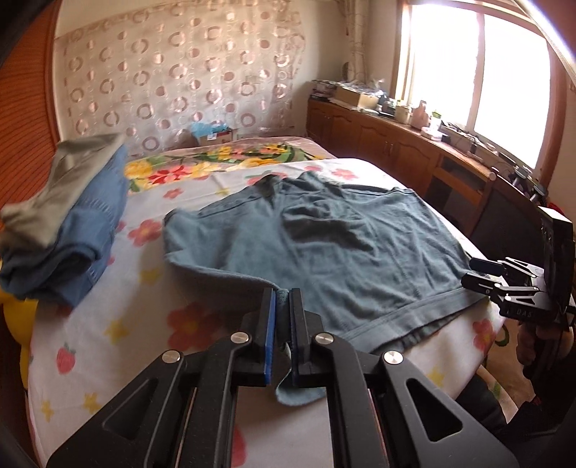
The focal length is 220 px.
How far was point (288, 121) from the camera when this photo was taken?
202.8 centimetres

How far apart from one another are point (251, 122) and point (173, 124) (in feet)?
2.40

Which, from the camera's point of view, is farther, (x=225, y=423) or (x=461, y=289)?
(x=461, y=289)

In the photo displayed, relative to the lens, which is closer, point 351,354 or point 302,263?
point 351,354

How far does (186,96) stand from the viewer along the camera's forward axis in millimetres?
1482

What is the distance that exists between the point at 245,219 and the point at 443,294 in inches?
10.34

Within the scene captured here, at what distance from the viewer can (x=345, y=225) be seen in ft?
0.89

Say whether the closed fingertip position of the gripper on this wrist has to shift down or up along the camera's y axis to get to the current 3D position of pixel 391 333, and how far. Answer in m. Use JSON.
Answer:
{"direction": "down", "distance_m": 0.046}

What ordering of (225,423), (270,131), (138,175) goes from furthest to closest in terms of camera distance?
1. (270,131)
2. (138,175)
3. (225,423)

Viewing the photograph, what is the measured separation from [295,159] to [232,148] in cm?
40.5

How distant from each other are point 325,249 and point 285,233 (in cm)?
5.3

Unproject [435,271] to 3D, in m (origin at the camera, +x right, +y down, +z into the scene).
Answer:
(0.193, 0.034, 0.235)

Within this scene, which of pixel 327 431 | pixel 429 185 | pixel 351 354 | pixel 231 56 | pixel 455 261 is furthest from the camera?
pixel 231 56

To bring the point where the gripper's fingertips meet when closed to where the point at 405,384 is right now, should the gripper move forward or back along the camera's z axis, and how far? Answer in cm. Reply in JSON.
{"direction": "back", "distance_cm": 8.1}

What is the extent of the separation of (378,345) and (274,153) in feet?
4.06

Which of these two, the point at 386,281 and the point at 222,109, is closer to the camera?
the point at 386,281

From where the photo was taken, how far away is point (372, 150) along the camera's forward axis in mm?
1519

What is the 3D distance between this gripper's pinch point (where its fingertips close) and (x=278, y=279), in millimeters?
91

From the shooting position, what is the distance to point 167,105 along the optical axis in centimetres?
144.7

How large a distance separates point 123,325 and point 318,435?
0.20 m

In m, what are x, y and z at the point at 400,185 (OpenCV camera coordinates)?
(0.244, -0.123, 0.410)

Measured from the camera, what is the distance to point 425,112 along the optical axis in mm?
1196

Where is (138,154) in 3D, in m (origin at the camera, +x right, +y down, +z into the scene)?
(-1.291, -0.802, 1.584)

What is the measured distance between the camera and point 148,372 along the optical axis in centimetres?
5.3

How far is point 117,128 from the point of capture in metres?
1.33

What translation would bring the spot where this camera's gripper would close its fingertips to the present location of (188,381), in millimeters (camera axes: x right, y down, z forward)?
(-31, 11, -71)

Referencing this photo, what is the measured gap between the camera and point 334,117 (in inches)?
68.80
